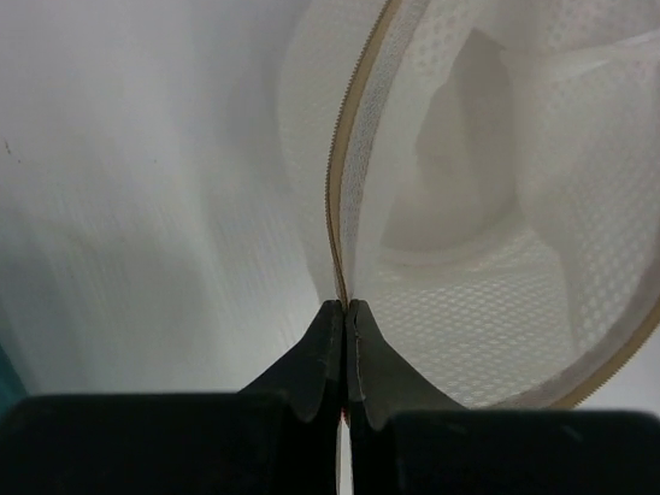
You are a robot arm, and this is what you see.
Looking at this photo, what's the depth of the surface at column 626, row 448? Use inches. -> 1.2 inches
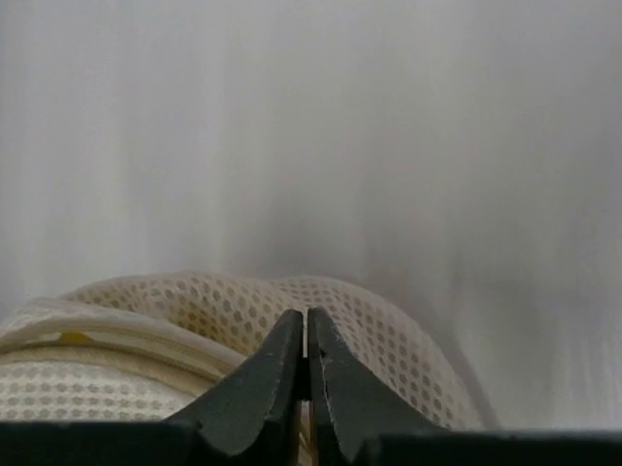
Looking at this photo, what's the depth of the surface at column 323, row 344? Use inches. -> 4.4 inches
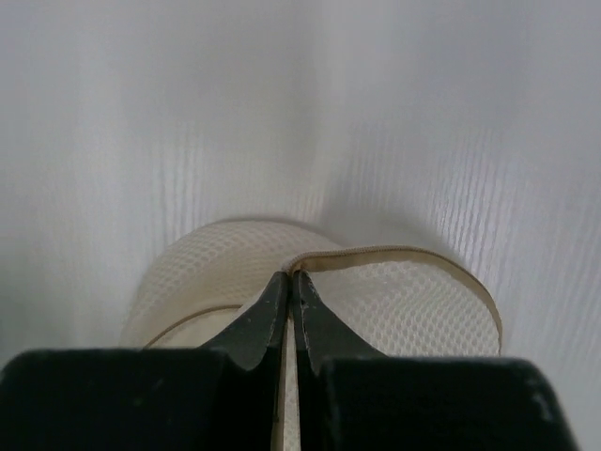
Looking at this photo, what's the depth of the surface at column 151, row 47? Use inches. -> 8.3 inches
